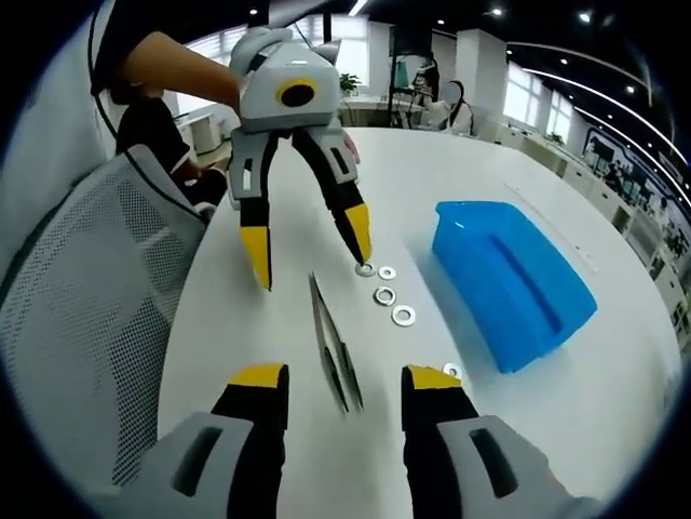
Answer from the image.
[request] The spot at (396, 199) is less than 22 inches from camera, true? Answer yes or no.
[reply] Yes.
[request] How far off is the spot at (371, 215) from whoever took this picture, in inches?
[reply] Around 11.2 inches.
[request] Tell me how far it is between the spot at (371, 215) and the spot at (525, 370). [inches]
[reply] Around 9.6 inches.
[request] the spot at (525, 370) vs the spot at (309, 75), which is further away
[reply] The spot at (525, 370).
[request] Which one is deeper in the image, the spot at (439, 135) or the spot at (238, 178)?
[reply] The spot at (439, 135).
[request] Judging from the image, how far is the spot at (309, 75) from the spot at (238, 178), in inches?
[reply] Around 3.6 inches.
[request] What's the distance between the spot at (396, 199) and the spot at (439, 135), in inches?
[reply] Around 23.6 inches.
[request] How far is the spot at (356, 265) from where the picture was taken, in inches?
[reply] Around 8.7 inches.
